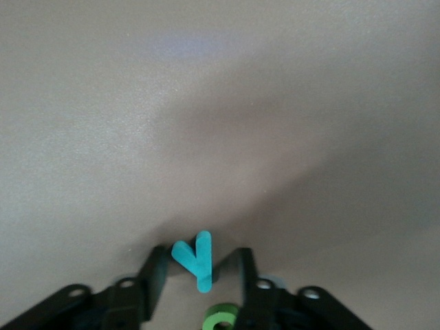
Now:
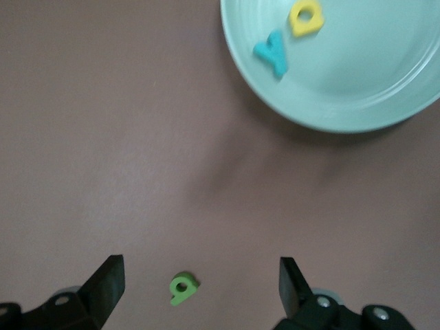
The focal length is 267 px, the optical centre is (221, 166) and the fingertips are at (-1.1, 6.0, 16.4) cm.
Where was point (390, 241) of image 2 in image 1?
out of view
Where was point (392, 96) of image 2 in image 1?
out of view
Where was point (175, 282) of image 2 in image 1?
[211, 321]
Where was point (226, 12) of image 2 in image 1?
out of view
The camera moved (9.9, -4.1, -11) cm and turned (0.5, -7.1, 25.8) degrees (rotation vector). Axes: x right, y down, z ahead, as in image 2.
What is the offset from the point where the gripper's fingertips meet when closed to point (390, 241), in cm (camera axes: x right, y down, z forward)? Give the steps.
In image 1: out of view, so can't triangulate
Depth ≈ 24.9 cm
Right of the camera ≈ 16.0 cm
Down from the camera ≈ 7.1 cm
From the fingertips = (right, down, depth) − fingertips = (16.0, 7.1, 24.9) − (-1.1, 6.0, 16.4) = (17.1, 1.1, 8.5) cm
Between the fingers? no
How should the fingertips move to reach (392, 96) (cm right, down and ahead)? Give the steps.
In image 1: out of view, so can't triangulate
Depth ≈ 21.6 cm
Right of the camera ≈ 14.0 cm
Down from the camera ≈ -5.7 cm
From the fingertips = (right, down, depth) − fingertips = (14.0, -5.7, 21.6) − (-1.1, 6.0, 16.4) = (15.1, -11.7, 5.2) cm
Between the fingers? no
